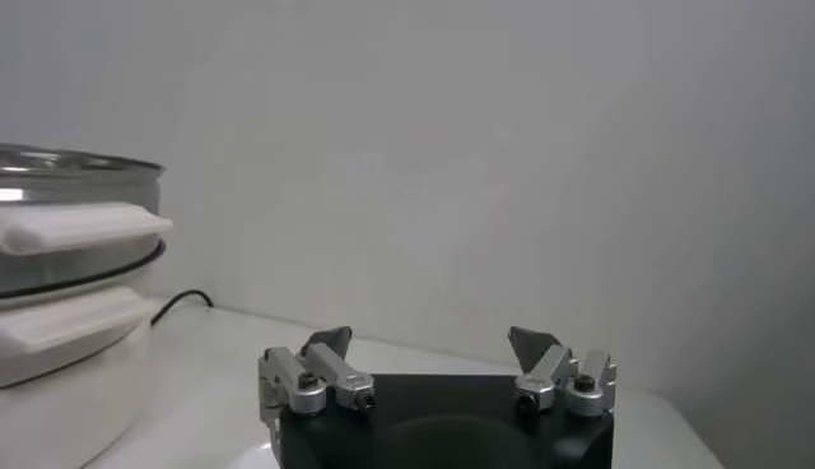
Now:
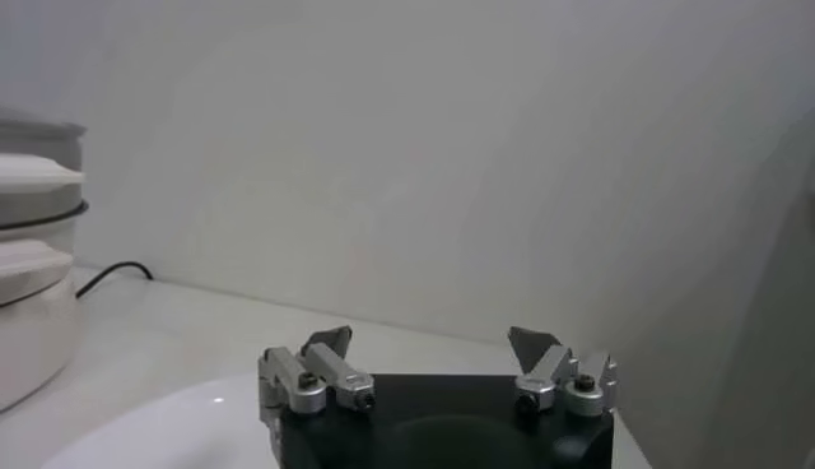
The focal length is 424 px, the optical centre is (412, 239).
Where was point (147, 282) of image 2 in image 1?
[208, 309]
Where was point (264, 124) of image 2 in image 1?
[324, 150]
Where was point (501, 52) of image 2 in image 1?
[573, 71]
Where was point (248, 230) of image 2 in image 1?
[308, 257]
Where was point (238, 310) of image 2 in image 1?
[300, 340]
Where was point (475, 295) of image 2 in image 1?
[545, 325]
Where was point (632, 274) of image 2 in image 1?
[720, 304]
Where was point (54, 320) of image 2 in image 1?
[135, 364]
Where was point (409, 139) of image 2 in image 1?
[474, 163]
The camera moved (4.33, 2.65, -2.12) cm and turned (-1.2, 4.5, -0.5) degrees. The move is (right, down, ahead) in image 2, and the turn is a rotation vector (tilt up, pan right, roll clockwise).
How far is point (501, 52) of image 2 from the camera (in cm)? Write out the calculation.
Match in image 1: (573, 71)
Lens distortion: small
Without the rotation = (573, 71) rotated by (1.2, -4.5, 0.5) degrees = (539, 66)
Disparity in x = 539 - 501 = 38 px
Pixels from centre = 539 - 412 = 127 px
Depth = (focal length · move right - pixels from centre · move ahead) / disparity = (424 · 4.33 - 127 · (-2.12)) / 38 = (1835.92 - (-269.24)) / 38 = 2105.16 / 38 = 55.4 cm
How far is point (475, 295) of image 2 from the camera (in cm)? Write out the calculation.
Match in image 1: (545, 325)
Lens distortion: small
Without the rotation = (545, 325) rotated by (1.2, -4.5, 0.5) degrees = (508, 315)
Disparity in x = 508 - 475 = 33 px
Pixels from centre = 508 - 412 = 96 px
Depth = (focal length · move right - pixels from centre · move ahead) / disparity = (424 · 4.33 - 96 · (-2.12)) / 33 = (1835.92 - (-203.52)) / 33 = 2039.44 / 33 = 61.8 cm
